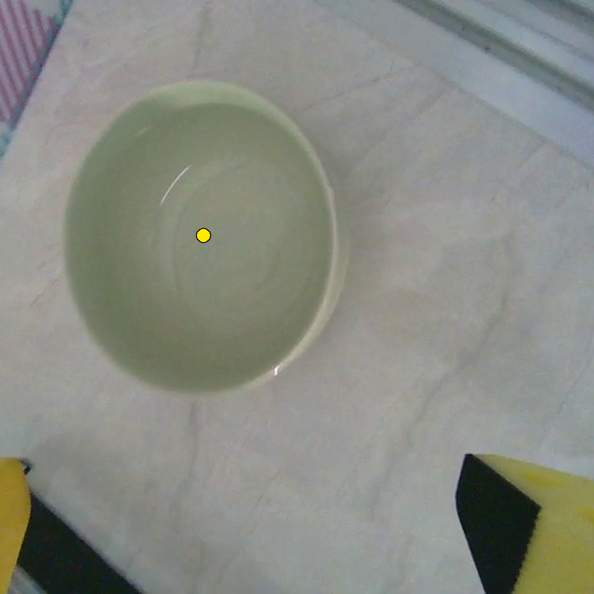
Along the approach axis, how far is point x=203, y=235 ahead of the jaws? 22.9 centimetres
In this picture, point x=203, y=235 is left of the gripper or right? left
